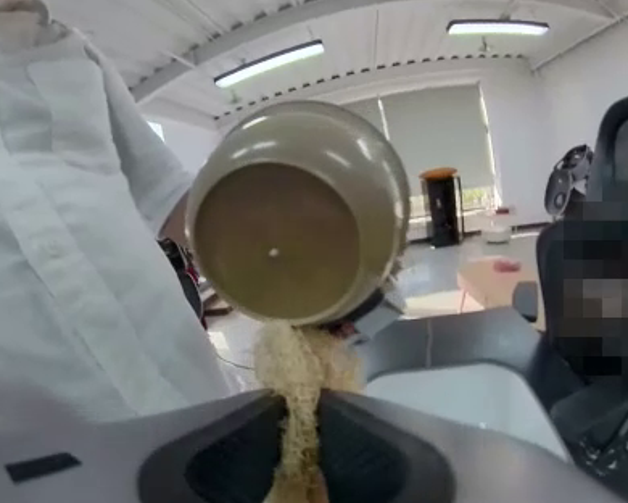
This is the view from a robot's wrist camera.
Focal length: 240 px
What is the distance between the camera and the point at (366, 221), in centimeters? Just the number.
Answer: 8.5
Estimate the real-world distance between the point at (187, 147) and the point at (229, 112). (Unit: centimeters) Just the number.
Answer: 104.5
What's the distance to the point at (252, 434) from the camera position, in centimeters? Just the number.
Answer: 7.2
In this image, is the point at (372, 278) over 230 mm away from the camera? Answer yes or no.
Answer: No
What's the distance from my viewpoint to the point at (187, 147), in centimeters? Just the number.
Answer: 335.2
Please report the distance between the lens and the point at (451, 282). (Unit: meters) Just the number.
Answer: 2.408
